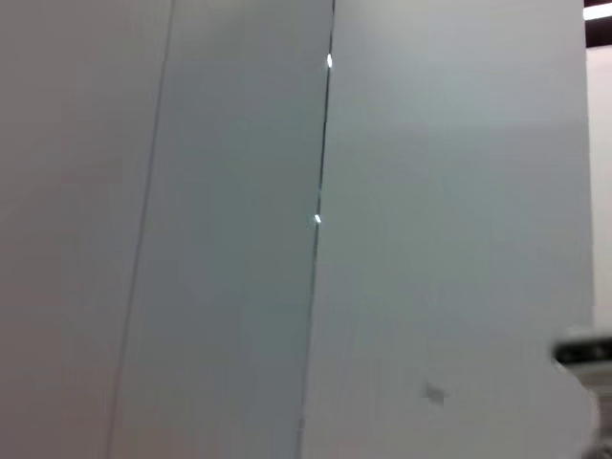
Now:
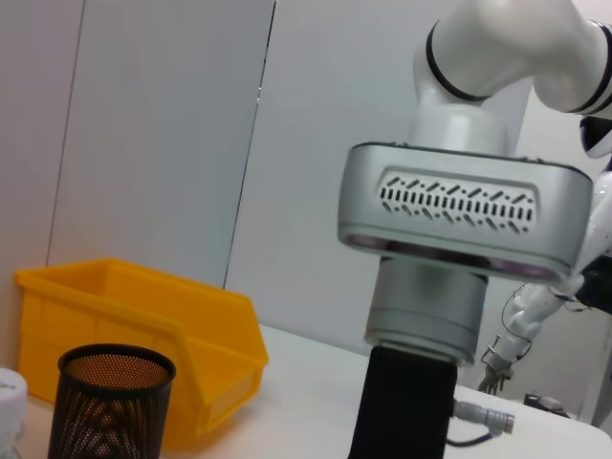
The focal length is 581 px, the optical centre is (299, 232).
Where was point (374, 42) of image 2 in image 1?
[419, 253]
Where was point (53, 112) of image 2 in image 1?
[105, 370]
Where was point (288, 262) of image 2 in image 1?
out of view
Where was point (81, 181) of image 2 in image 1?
[134, 440]
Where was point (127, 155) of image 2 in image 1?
[182, 402]
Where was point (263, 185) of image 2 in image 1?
[326, 413]
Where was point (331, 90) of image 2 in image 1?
[383, 304]
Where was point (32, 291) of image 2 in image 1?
out of view
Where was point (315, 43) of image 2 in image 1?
[360, 261]
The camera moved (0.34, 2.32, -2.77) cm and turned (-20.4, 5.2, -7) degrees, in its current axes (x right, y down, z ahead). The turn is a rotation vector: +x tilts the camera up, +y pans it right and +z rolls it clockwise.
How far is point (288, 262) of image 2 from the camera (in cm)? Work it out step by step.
Same point in image 1: out of view, so can't triangulate
Depth ≈ 94.3 cm
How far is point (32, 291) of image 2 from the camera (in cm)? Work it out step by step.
Same point in image 1: out of view, so can't triangulate
Depth ≈ 54.9 cm
